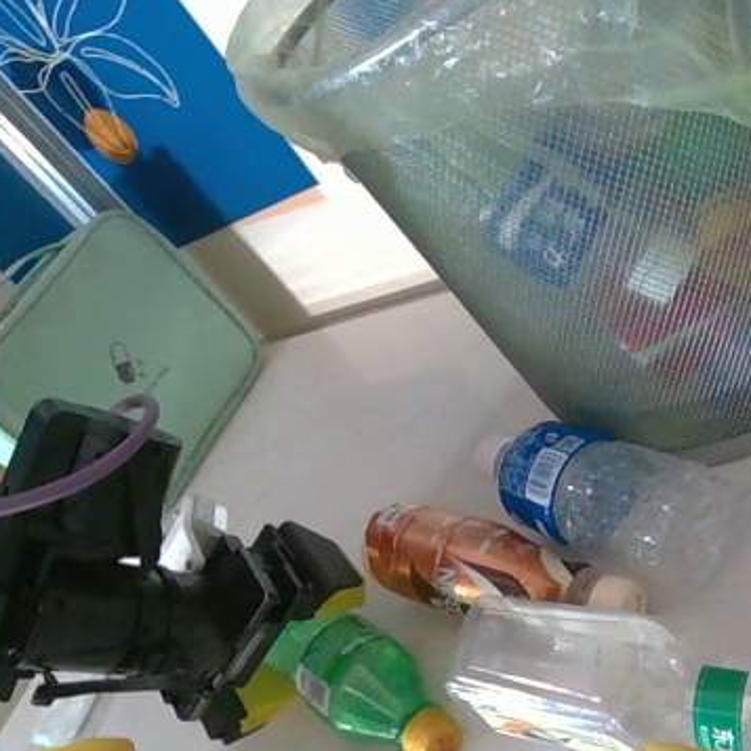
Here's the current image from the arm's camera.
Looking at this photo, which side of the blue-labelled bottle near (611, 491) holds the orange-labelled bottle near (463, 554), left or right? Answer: left
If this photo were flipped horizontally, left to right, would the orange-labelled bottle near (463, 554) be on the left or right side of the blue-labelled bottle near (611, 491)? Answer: right
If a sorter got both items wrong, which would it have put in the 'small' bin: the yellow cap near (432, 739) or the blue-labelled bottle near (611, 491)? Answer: the blue-labelled bottle
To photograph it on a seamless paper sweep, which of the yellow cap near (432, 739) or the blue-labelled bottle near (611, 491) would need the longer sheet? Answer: the blue-labelled bottle
